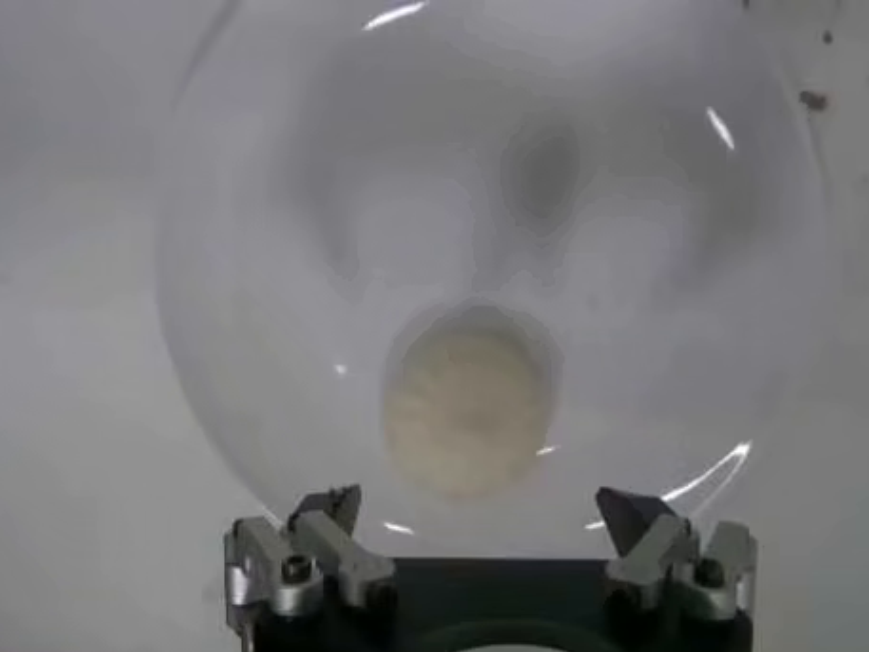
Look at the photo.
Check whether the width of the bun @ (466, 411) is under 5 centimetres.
no
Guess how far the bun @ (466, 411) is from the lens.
about 12.3 inches
